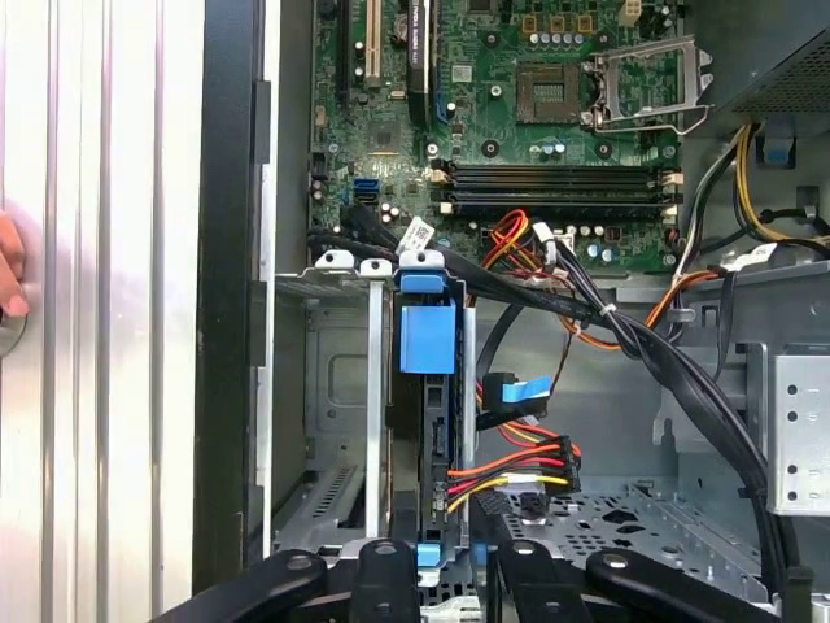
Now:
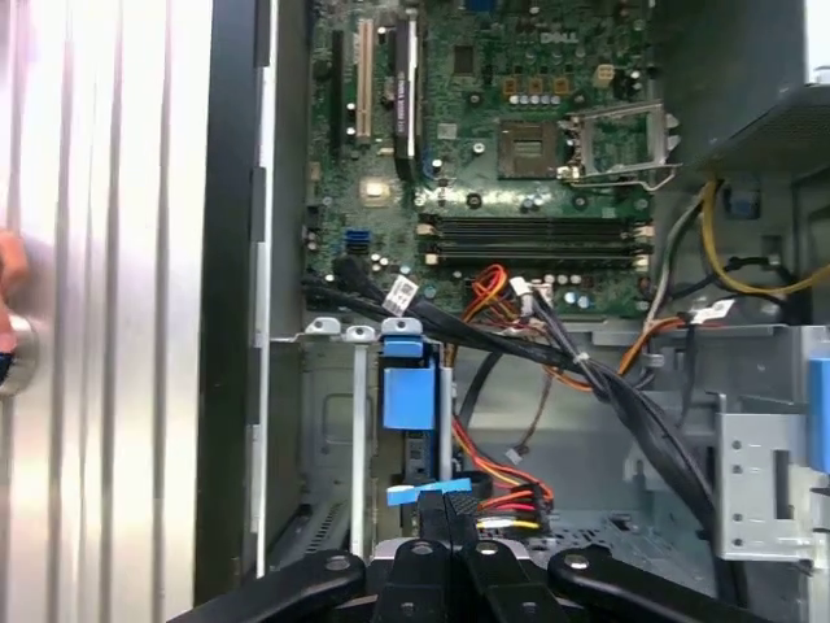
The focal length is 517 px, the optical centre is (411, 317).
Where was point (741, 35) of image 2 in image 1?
out of view
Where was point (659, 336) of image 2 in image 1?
[687, 291]
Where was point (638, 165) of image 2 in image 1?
[667, 107]
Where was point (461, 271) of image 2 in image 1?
[476, 222]
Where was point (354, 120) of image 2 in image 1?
[363, 59]
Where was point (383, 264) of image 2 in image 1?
[393, 214]
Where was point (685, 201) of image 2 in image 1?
[715, 150]
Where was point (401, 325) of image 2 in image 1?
[421, 258]
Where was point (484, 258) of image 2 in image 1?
[502, 207]
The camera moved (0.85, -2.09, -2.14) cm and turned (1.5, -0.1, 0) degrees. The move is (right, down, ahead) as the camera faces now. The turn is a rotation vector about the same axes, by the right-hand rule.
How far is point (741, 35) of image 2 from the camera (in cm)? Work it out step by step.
Match in image 1: out of view, so can't triangulate
Estimated depth: about 27.3 cm
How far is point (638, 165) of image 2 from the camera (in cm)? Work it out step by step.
Match in image 1: (667, 107)
Lens distortion: small
Corrected for the turn = (667, 107) rotated by (-1.5, 0.1, 0) degrees = (666, 122)
Parallax in y = 122 - 165 = -43 px
Pixels from centre = 122 - 317 = -195 px
Depth = (focal length * move down - pixels from centre * move ahead) / parallax = (517 * (-2.09) - (-195) * (-2.14)) / (-43) = (-1080.53 - 417.3) / (-43) = -1497.83 / (-43) = 34.8 cm
